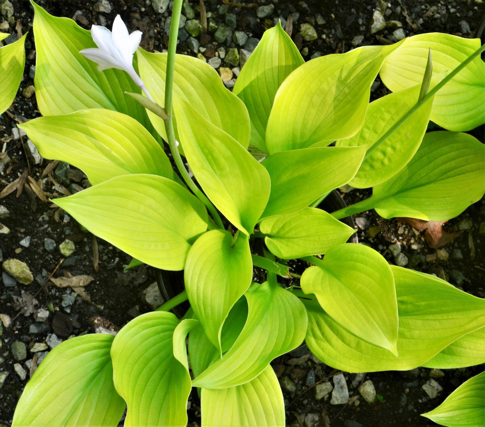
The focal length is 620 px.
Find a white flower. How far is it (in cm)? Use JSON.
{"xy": [115, 50], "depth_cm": 56.3}
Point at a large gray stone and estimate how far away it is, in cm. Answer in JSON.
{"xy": [339, 390], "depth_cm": 83.9}
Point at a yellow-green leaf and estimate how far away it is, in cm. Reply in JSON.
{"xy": [98, 143], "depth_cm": 67.0}
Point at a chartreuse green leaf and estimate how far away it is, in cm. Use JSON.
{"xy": [142, 217], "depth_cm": 63.4}
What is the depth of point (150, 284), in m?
0.84
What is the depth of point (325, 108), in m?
0.67
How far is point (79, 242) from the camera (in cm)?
84.4
